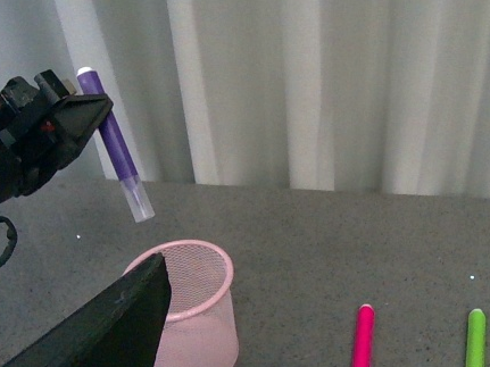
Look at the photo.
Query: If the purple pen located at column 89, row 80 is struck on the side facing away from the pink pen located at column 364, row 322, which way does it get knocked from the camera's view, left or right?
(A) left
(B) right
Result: B
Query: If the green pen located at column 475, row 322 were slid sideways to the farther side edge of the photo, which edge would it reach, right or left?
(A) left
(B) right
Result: A
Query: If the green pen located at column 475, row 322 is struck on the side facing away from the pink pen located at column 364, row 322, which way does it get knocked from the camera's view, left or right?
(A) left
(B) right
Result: A
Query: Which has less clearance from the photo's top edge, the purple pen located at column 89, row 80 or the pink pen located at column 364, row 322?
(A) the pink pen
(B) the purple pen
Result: B
